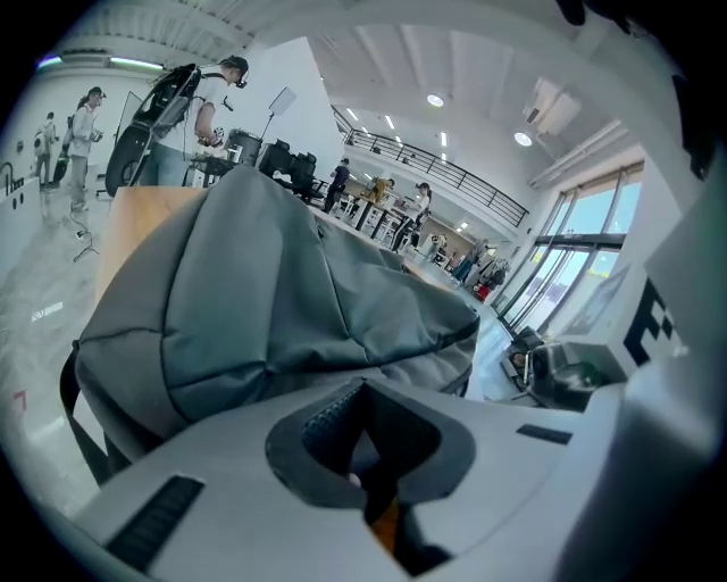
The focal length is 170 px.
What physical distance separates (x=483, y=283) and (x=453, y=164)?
13.696 feet

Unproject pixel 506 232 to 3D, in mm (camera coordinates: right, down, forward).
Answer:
(4889, -2042, 4575)

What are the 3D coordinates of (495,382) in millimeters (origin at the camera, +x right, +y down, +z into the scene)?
(1368, 913, 1353)

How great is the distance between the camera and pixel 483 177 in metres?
4.425

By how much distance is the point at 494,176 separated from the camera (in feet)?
13.914

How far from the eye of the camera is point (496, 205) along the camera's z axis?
177.59 inches

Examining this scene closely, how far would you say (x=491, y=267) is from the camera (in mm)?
4553

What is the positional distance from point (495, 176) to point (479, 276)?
354.8cm

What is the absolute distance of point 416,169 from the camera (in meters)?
5.054

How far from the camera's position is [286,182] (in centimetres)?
249.3

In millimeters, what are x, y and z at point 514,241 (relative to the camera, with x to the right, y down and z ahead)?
(5079, -1708, 4438)

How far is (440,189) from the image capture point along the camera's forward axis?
501.5 centimetres

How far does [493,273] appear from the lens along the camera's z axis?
4.321m

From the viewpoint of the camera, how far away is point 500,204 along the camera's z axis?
14.404 feet
